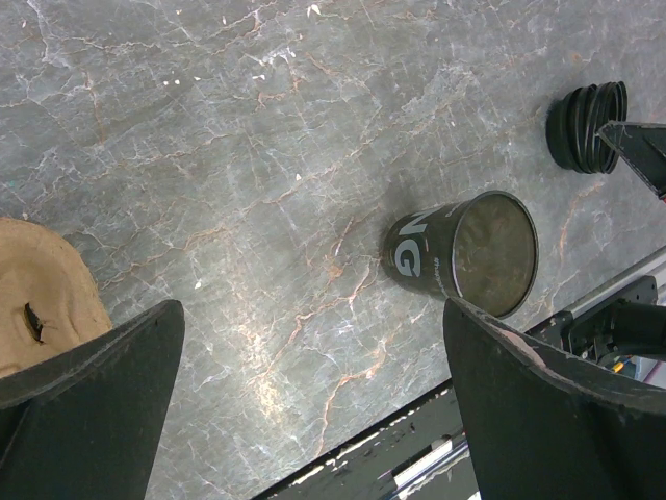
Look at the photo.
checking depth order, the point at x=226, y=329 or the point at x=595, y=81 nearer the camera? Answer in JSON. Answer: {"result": "point at x=226, y=329"}
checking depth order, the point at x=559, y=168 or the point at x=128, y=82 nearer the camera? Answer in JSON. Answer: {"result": "point at x=128, y=82"}
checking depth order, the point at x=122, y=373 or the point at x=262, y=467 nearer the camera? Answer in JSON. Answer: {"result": "point at x=122, y=373"}
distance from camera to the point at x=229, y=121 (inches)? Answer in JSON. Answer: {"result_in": 12.0}
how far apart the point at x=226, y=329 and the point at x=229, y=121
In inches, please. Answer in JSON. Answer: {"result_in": 5.6}
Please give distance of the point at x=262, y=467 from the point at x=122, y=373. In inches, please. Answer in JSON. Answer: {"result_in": 10.3}
